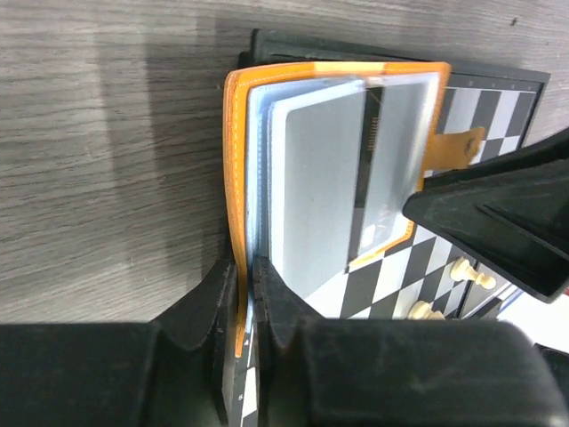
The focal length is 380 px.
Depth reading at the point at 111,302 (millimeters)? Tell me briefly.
Close to 151 mm.
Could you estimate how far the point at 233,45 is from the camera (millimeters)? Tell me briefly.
Estimated at 148 mm.
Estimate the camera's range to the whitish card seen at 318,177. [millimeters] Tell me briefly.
Somewhere near 155 mm.
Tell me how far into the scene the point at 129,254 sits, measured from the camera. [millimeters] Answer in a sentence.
It's 149 mm away.
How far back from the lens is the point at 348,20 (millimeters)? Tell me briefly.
186 mm or so.
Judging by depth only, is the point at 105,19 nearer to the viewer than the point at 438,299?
Yes.
